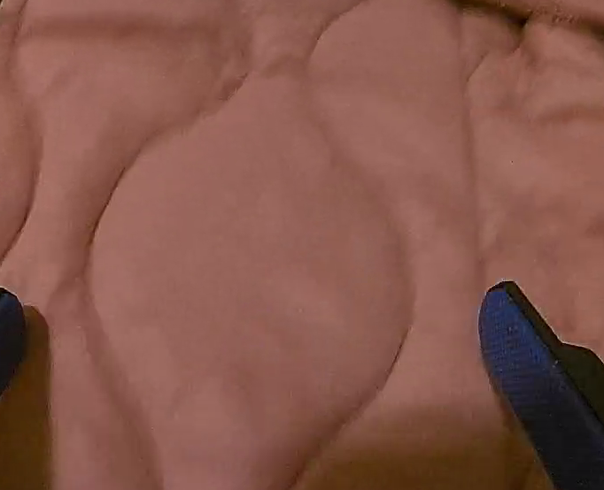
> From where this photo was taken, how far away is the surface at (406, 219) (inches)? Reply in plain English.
Looking through the camera, the surface at (406, 219) is about 5.4 in away.
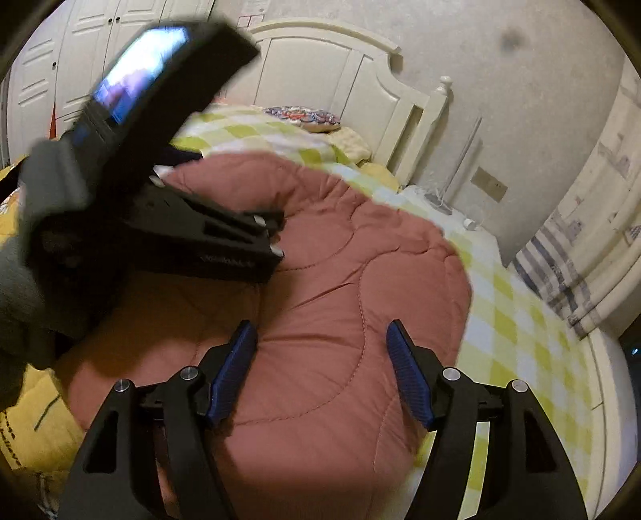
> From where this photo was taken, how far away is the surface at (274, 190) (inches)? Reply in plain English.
Looking through the camera, the surface at (274, 190) is about 7.0 in away.
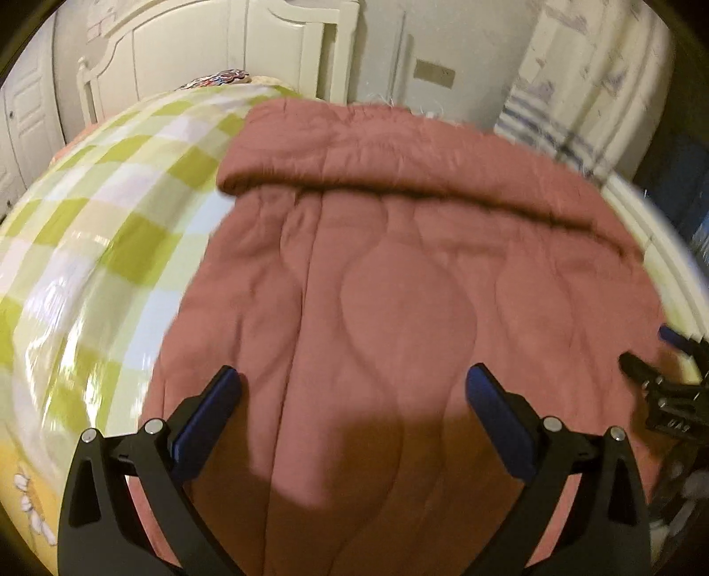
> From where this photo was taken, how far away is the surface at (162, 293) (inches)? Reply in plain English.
Looking through the camera, the surface at (162, 293) is about 5.9 in away.
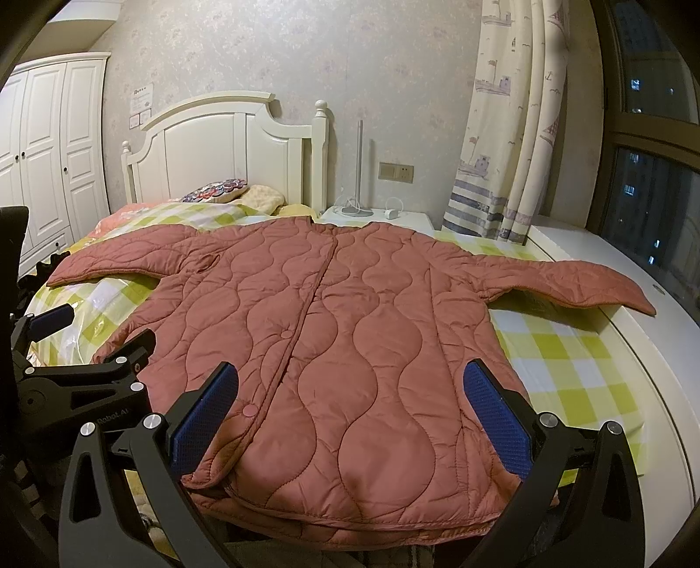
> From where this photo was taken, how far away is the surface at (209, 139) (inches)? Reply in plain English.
Looking through the camera, the surface at (209, 139) is about 47.6 in away.
